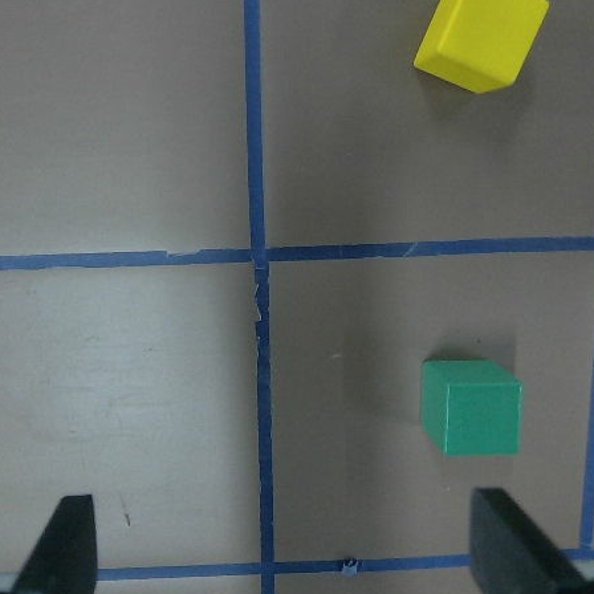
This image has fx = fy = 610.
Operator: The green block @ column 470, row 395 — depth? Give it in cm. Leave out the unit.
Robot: 39.1
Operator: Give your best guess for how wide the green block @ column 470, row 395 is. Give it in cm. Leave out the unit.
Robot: 6.5
